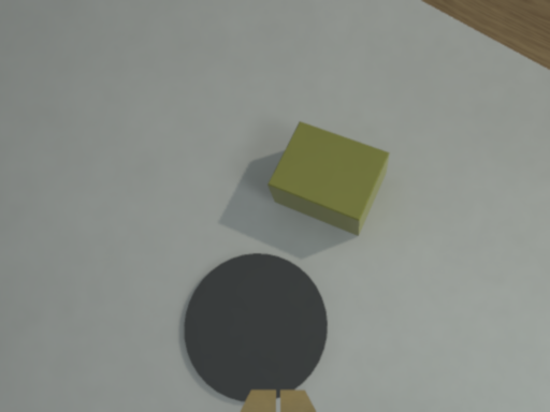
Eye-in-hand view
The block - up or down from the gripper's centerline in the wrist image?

up

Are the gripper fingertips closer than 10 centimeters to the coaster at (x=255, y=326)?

no

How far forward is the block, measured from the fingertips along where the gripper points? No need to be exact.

19 centimeters

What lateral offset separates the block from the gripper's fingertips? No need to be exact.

right: 3 centimeters

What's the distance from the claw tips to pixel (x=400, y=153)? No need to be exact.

25 centimeters

